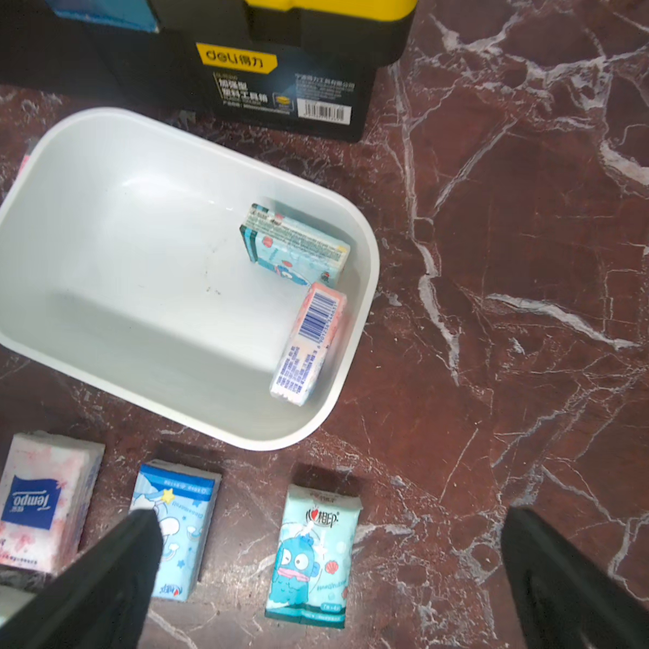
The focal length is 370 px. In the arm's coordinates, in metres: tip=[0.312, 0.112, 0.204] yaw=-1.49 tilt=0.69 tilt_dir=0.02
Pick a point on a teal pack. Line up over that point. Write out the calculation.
Teal pack: pixel (319, 519)
Where the gripper would land: (319, 449)
Gap right in the picture ≈ 0.000 m
Gap up in the picture ≈ -0.039 m
Picture right, in the arm's axes = (cos(yaw), sin(yaw)) = (cos(-1.49), sin(-1.49)) = (0.081, -0.997)
Picture up, in the arm's axes = (-sin(yaw), cos(yaw)) = (0.997, 0.081)
Move = gap right * picture right + gap up * picture up = 0.000 * (0.081, -0.997) + (-0.039) * (0.997, 0.081) = (-0.039, -0.003) m
Goal = tip + move = (0.312, 0.112) + (-0.039, -0.003) = (0.273, 0.109) m
Length of the move = sqrt((-0.039)^2 + (-0.003)^2) = 0.039 m
Already lined up (within 0.02 m)? 0.039 >= 0.02, so no
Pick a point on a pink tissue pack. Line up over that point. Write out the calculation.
Pink tissue pack: pixel (31, 537)
Where the gripper would land: (319, 449)
Gap right in the picture ≈ -0.190 m
Gap up in the picture ≈ -0.050 m
Picture right, in the arm's axes = (cos(yaw), sin(yaw)) = (cos(-1.49), sin(-1.49)) = (0.081, -0.997)
Picture up, in the arm's axes = (-sin(yaw), cos(yaw)) = (0.997, 0.081)
Move = gap right * picture right + gap up * picture up = -0.190 * (0.081, -0.997) + (-0.050) * (0.997, 0.081) = (-0.065, 0.185) m
Goal = tip + move = (0.312, 0.112) + (-0.065, 0.185) = (0.247, 0.297) m
Length of the move = sqrt((-0.065)^2 + 0.185^2) = 0.196 m
Already lined up (within 0.02 m)? 0.196 >= 0.02, so no
